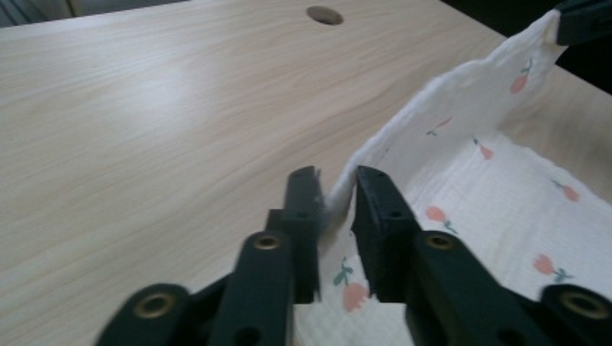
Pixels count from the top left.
How far does the camera sit from the surface at column 416, row 189? No need to be exact. Tell me briefly.
=> Estimated at 239 mm.
How far does the camera sit from the surface at column 299, row 140? No need to be exact. Tell me briefly.
=> Estimated at 248 mm.
How far does the camera sit from the surface at column 166, row 165? No need to be exact. Tell me briefly.
=> Estimated at 209 mm.
How far does the camera sit from the surface at column 171, row 157? No need to be exact. Tell me briefly.
=> Estimated at 214 mm.
How far does the camera sit from the surface at column 388, row 179? No need to be exact. Tell me briefly.
=> Estimated at 99 mm.
How far does the camera sit from the surface at column 427, row 33? No need to be exact. Tell me briefly.
=> Estimated at 426 mm.
Tell me the distance from the viewpoint to the surface at column 39, row 139. No need to be exact. Answer in a sentence.
=> Its depth is about 202 mm.
Can you measure the surface at column 416, row 189 to the surface at column 299, row 140? No need to be exact. Tell me briefly.
=> Somewhere around 98 mm.
